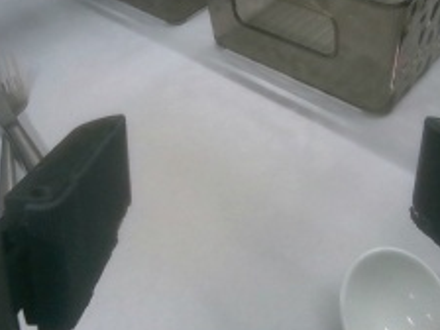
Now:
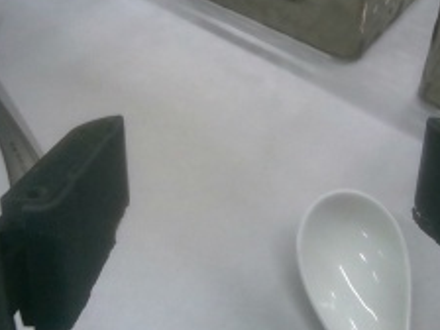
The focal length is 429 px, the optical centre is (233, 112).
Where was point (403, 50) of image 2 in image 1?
[433, 104]
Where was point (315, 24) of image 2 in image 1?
[345, 79]
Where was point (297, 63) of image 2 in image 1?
[328, 116]
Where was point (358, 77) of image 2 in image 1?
[389, 131]
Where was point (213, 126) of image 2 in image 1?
[246, 178]
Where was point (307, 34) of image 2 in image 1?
[337, 88]
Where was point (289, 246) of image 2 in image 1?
[329, 304]
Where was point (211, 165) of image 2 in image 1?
[245, 218]
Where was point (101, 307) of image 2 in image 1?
out of view
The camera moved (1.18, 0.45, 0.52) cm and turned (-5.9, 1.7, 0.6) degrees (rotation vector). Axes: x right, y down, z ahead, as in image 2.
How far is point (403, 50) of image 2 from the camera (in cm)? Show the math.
In image 1: (433, 104)
Lens distortion: small
Corrected for the turn = (433, 104) rotated by (5.9, -1.7, -0.6) degrees = (419, 58)
Disparity in x = 419 - 403 = 16 px
Pixels from centre = 419 - 233 = 186 px
Depth = (focal length × move right - pixels from centre × move ahead) / disparity = (429 × 1.18 - 186 × 0.52) / 16 = (506.22 - 96.72) / 16 = 409.5 / 16 = 25.6 cm
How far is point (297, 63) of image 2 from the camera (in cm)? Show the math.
In image 1: (328, 116)
Lens distortion: small
Corrected for the turn = (328, 116) rotated by (5.9, -1.7, -0.6) degrees = (315, 71)
Disparity in x = 315 - 297 = 18 px
Pixels from centre = 315 - 233 = 82 px
Depth = (focal length × move right - pixels from centre × move ahead) / disparity = (429 × 1.18 - 82 × 0.52) / 18 = (506.22 - 42.64) / 18 = 463.58 / 18 = 25.8 cm
